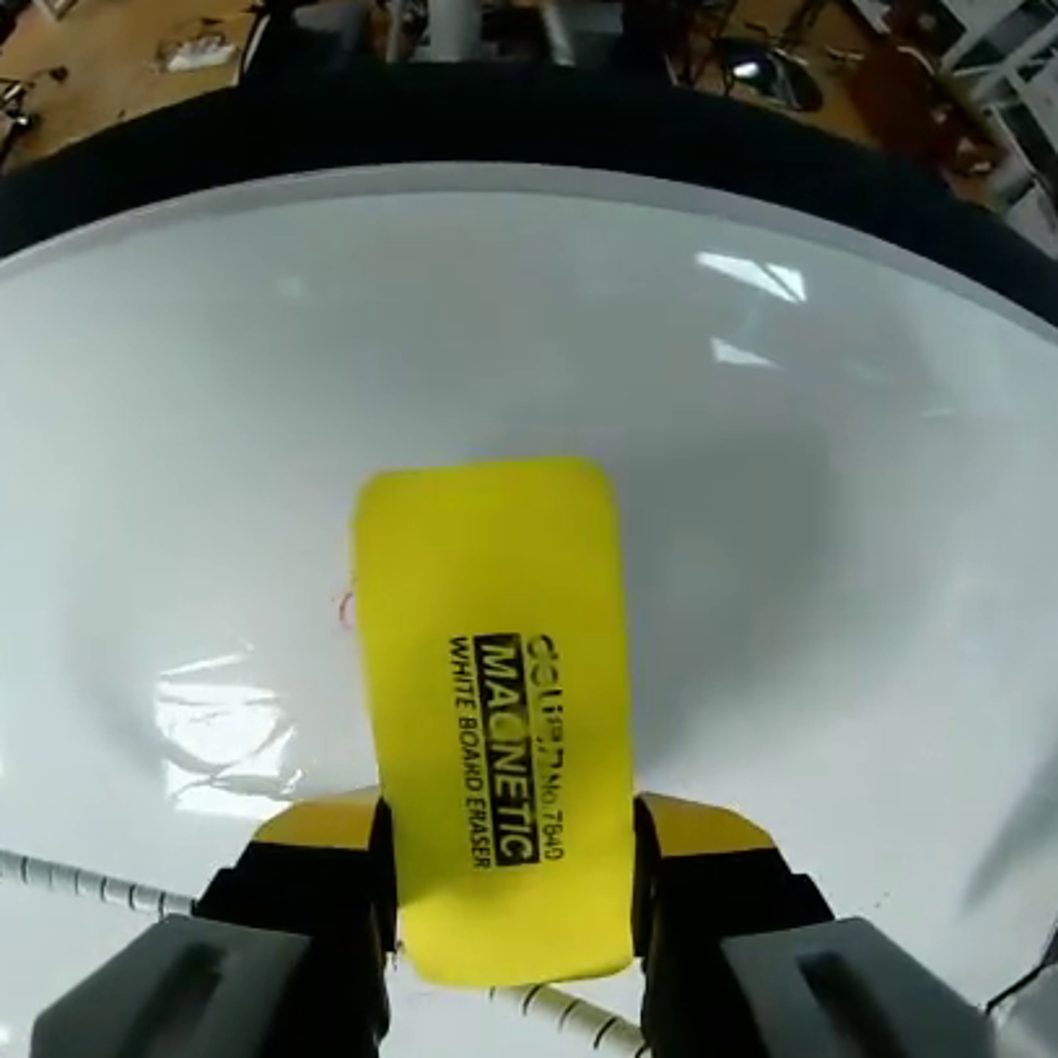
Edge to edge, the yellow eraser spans 4.6 cm.
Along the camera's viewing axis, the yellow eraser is 9.7 cm out.
